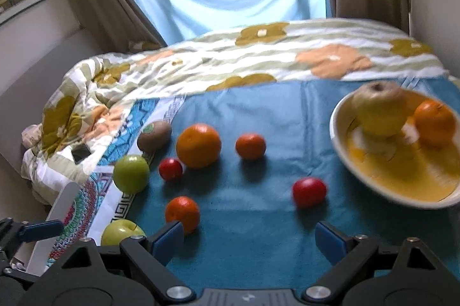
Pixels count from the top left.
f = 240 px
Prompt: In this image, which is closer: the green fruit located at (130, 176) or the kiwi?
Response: The green fruit, by the look of it.

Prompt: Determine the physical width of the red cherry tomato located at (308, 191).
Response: Maybe 3.4 centimetres.

